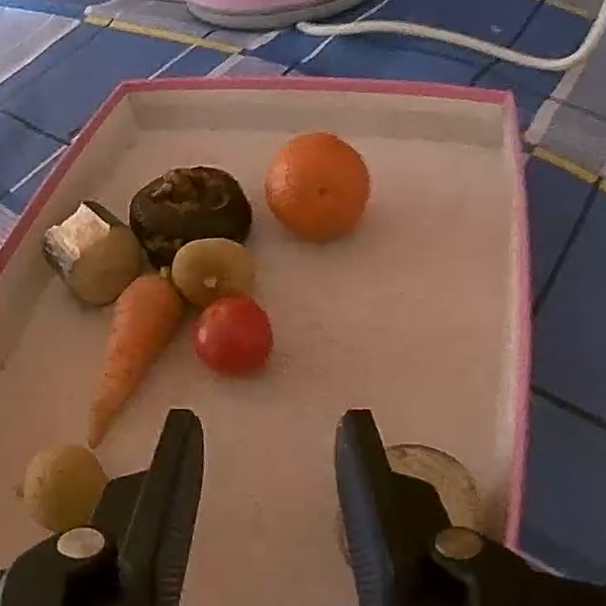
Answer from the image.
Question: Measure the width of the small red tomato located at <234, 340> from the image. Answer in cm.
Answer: 2.4 cm.

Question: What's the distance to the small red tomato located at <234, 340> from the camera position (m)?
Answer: 0.188 m.

